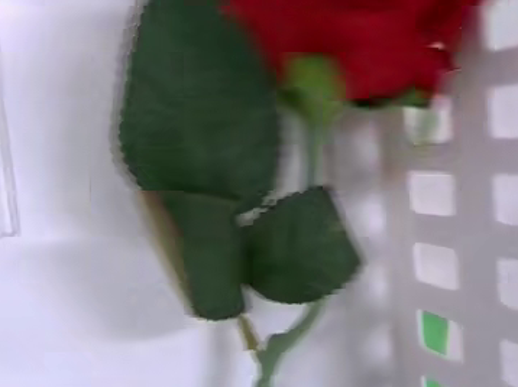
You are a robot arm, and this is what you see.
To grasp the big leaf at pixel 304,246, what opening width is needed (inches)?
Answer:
1.3 inches
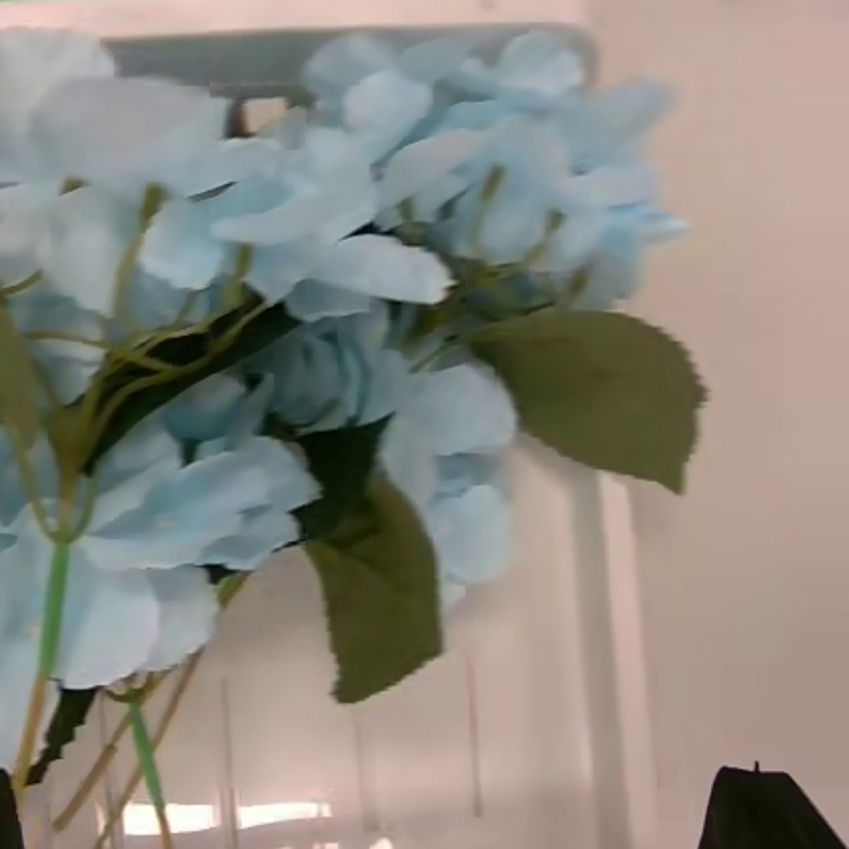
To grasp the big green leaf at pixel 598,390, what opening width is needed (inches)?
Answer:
3.2 inches
